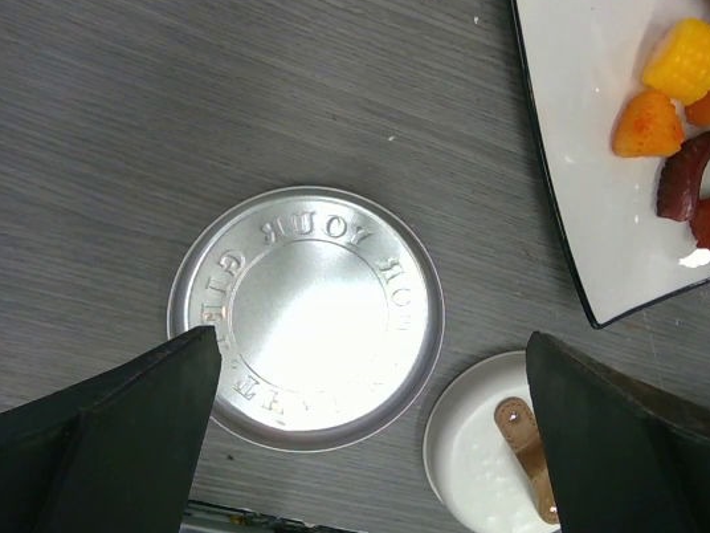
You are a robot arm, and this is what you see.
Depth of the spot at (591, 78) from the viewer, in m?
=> The camera is 0.260 m from the spot at (591, 78).
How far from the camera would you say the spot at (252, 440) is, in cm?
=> Looks like 27.4 cm.
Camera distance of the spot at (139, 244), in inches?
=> The spot at (139, 244) sits about 10.2 in away.
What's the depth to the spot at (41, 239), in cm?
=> The spot at (41, 239) sits about 25.3 cm away.
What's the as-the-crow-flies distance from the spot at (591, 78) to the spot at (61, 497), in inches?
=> I'd say 10.9 in.
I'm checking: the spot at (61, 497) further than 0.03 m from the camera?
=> Yep.
